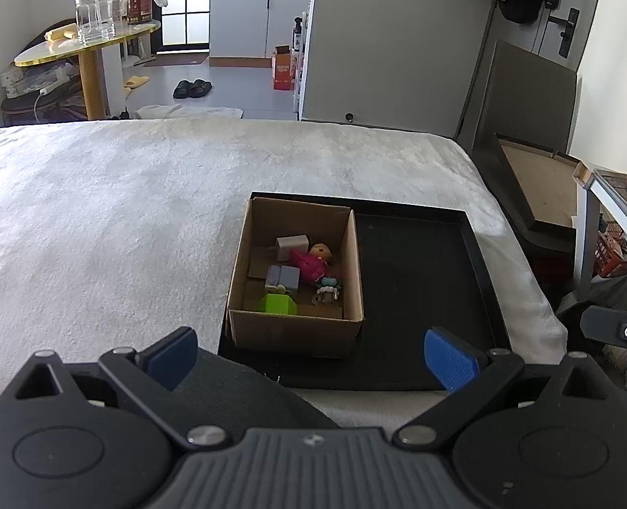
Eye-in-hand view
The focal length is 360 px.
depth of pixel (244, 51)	97.2 inches
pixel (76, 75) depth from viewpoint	47.5 inches
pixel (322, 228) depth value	20.1 inches
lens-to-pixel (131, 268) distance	19.3 inches
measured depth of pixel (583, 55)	30.9 inches
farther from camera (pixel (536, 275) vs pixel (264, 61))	pixel (264, 61)
